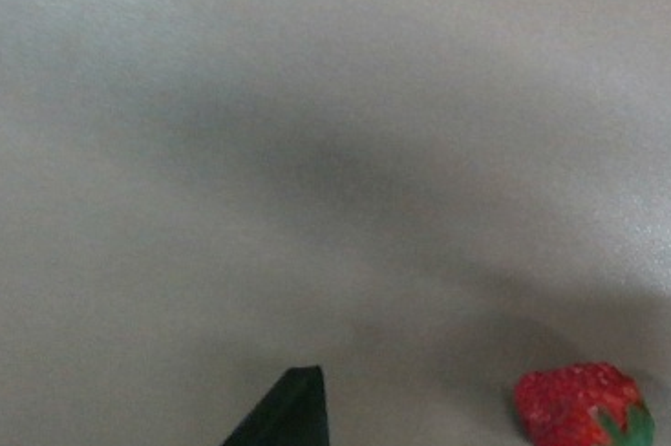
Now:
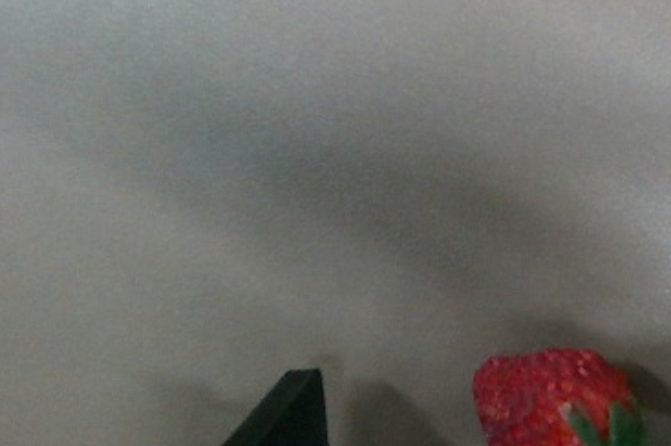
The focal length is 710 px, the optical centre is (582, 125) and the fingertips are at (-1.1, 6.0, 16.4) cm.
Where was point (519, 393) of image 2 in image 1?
[556, 401]
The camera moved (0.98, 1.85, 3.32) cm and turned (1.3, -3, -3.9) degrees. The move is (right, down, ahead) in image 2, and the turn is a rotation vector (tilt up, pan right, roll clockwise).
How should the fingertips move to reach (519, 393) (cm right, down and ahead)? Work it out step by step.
Match in image 1: (556, 401)
Lens distortion: small
Corrected for the turn = (556, 401) rotated by (-1.3, 3, 3.9) degrees = (574, 418)
Parallax in x = 574 − 519 = 55 px
Pixels from centre = 574 − 582 = -8 px
Depth = (focal length × move right − pixels from centre × move ahead) / parallax = (710 × 0.98 − (-8) × 3.32) / 55 = (695.8 − (-26.56)) / 55 = 722.36 / 55 = 13.1 cm
Right of the camera = (x − centre x) × depth / focal length = (519 − 582) × 13.1 / 710 = -1.2 cm
Down from the camera = (y − centre y) × depth / focal length = (393 − 125) × 13.1 / 710 = 4.9 cm
From the fingertips = (right, down, depth) − fingertips = (-1.2, 4.9, 13.1) − (-1.1, 6.0, 16.4) = (-0.1, -1.1, -3.3) cm
Would the fingertips close on that exact spot? maybe
